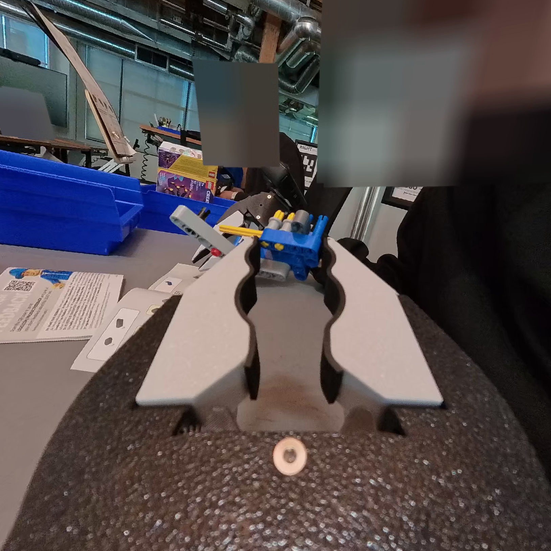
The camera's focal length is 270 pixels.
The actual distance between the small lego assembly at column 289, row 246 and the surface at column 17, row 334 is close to 242 mm.
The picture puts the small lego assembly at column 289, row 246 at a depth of 132 mm.
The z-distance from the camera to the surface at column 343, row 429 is 60 mm.
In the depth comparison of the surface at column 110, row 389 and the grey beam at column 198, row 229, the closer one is the surface at column 110, row 389.
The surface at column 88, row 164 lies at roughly 4061 mm from the camera.
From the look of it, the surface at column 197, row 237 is 186 mm from the camera.
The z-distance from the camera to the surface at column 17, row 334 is 233 mm.
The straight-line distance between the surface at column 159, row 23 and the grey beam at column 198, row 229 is 6124 mm.
